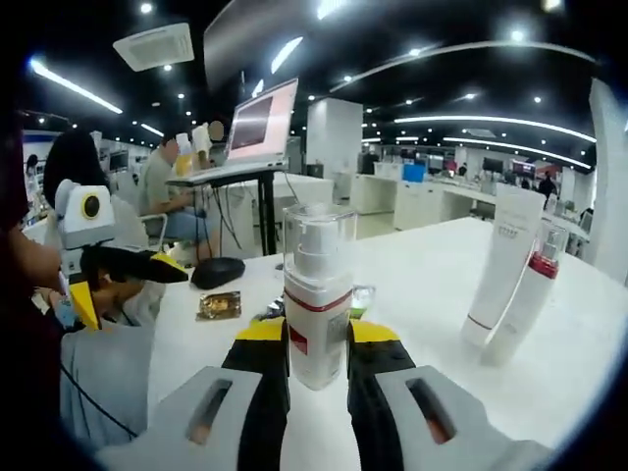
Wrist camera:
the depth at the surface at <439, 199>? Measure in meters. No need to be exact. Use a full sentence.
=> Looking through the camera, the surface at <439, 199> is about 2.19 m away.
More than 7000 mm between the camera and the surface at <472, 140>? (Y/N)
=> N
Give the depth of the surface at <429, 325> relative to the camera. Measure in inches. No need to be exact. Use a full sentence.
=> The z-distance from the camera to the surface at <429, 325> is 9 in.
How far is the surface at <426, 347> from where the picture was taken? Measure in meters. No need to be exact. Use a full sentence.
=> The range from the camera to the surface at <426, 347> is 0.19 m.
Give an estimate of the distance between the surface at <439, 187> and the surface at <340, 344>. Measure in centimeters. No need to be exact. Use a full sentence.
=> The distance separating the surface at <439, 187> and the surface at <340, 344> is roughly 260 cm.
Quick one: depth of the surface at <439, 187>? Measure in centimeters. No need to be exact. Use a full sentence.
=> The camera is separated from the surface at <439, 187> by 218 cm.
